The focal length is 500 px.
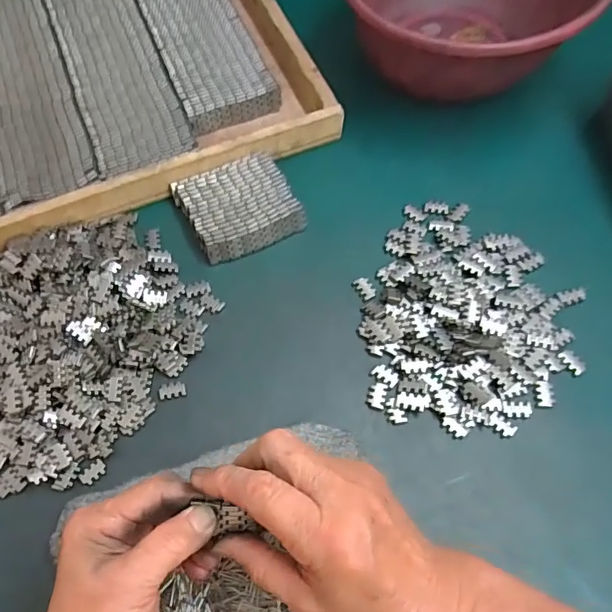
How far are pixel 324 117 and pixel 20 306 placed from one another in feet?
1.004

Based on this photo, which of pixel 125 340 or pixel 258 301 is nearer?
pixel 125 340

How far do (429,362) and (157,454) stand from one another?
21.1 centimetres

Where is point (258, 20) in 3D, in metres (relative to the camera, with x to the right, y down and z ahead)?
(-0.054, -0.279, 0.572)

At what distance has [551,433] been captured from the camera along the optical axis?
1.202 ft

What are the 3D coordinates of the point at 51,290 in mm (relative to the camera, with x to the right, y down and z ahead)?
(-203, -12, 384)

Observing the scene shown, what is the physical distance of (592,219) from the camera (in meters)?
0.471

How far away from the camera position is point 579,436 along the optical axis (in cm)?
36.6

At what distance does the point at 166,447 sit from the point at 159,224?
0.665 ft

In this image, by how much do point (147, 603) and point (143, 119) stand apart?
1.353 ft

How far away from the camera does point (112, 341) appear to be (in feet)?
1.212

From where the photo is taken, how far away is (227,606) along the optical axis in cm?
27.9

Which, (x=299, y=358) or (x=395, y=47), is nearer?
(x=299, y=358)

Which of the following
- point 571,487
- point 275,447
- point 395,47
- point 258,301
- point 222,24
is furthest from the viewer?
point 222,24

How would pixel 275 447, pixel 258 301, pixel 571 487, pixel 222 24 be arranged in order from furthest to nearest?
pixel 222 24
pixel 258 301
pixel 571 487
pixel 275 447

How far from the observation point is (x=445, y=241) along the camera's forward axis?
0.451 m

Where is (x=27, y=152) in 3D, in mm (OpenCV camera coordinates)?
(-249, -134, 449)

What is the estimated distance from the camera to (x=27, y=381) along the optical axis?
1.118ft

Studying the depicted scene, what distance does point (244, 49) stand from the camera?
1.740ft

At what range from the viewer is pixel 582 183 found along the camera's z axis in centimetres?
48.8

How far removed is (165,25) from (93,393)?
0.386 meters

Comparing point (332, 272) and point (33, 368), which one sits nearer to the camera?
point (33, 368)

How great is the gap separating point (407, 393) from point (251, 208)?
200 mm
